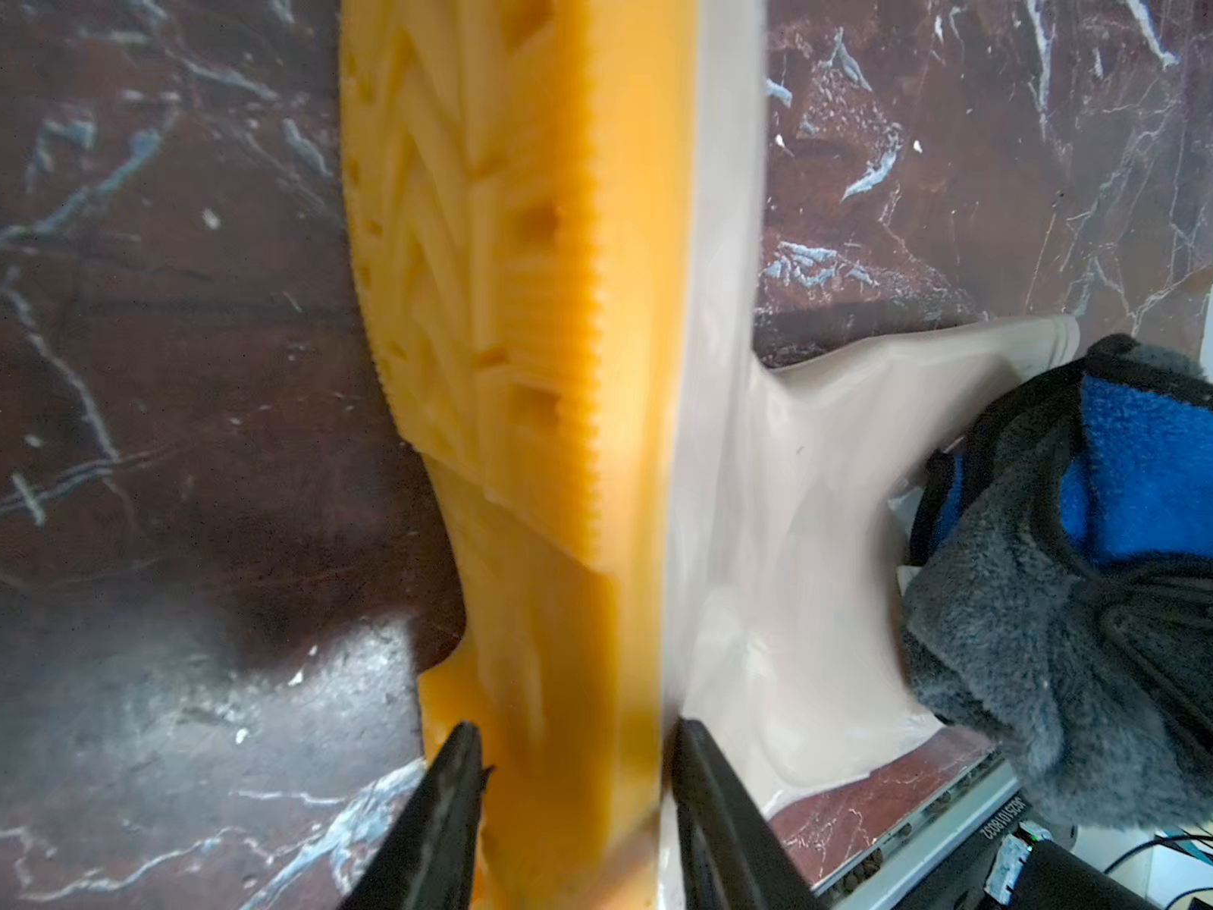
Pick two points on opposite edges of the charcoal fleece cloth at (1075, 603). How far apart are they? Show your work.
Actual span ≈ 14.1 cm
Edges: (1048, 815), (1111, 339)
Span in pixels = √((1111 - 1048)² + (815 - 339)²) = 480 px
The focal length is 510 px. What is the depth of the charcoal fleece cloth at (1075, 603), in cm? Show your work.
Depth = focal length × actual span / span in pixels = 510 × 14.1 / 480 = 15.0 cm
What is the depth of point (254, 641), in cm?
11.3
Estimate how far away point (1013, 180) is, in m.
0.230
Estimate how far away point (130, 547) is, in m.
0.101
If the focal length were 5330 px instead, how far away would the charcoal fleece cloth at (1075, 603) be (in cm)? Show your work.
Depth = focal length × actual span / span in pixels = 5330 × 14.1 / 480 = 156.6 cm
